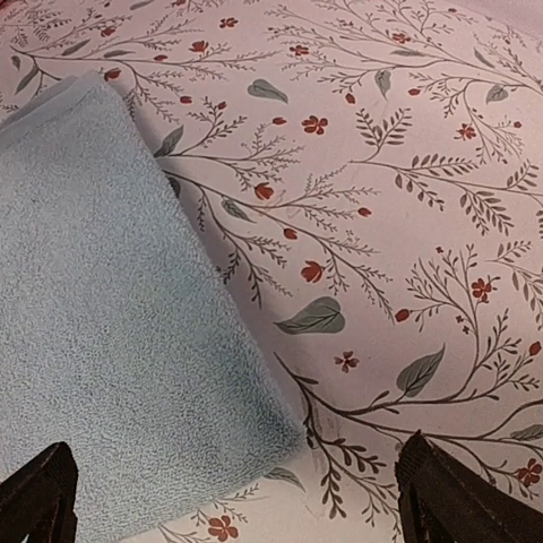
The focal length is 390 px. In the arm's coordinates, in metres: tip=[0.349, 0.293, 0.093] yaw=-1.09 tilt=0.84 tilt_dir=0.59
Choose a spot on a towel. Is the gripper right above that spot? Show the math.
Towel: at (111, 347)
Going straight down, the gripper lands at: (257, 446)
Error right in the image ≈ -0.075 m
Error up in the image ≈ 0.049 m
Image right, in the arm's axes = (cos(yaw), sin(yaw)) = (cos(-1.09), sin(-1.09)) = (0.462, -0.887)
Image up, in the arm's axes = (-sin(yaw), cos(yaw)) = (0.887, 0.462)
Move = error right · image right + error up · image up = -0.075 · (0.462, -0.887) + 0.049 · (0.887, 0.462) = (0.009, 0.089) m
New position = tip + move = (0.349, 0.293) + (0.009, 0.089) = (0.358, 0.382) m
Length of the move = √(0.009² + 0.089²) = 0.089 m
Lined up (within 0.02 m)? 0.089 ≥ 0.02, so no
